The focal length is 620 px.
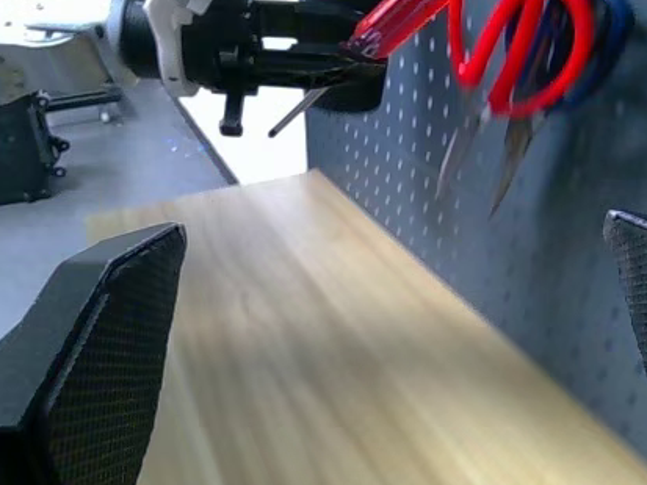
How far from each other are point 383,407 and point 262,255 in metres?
0.234

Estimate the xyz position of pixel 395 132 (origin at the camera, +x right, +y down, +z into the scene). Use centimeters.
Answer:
(6.7, -10.2, 56.7)

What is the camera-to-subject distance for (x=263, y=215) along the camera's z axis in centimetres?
69.9

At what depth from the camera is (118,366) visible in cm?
7.6

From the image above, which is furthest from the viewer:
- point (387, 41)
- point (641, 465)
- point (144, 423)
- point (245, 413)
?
point (245, 413)

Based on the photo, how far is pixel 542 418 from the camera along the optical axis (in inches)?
16.16

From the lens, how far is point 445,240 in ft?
1.742

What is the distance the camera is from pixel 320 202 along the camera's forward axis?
0.712 meters

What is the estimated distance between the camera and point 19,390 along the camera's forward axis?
0.062 meters

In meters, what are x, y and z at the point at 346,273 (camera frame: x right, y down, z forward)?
(0.022, 0.028, 0.580)

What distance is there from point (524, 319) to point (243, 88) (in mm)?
262

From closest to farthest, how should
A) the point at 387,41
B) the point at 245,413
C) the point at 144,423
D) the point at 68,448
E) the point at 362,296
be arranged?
the point at 68,448 < the point at 144,423 < the point at 387,41 < the point at 245,413 < the point at 362,296

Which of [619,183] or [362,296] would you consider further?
[362,296]

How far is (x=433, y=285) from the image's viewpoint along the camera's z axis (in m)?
0.552

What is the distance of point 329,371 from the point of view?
1.543ft

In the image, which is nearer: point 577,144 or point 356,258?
point 577,144

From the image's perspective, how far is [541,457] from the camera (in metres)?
0.384

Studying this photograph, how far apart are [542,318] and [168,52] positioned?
0.989ft

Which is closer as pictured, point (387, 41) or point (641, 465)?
point (387, 41)

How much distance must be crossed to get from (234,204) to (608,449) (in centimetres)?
47.4

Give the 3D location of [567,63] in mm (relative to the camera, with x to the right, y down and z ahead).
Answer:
(124, -91, 304)

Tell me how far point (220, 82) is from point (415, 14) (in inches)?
4.50

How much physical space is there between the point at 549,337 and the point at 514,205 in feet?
0.310
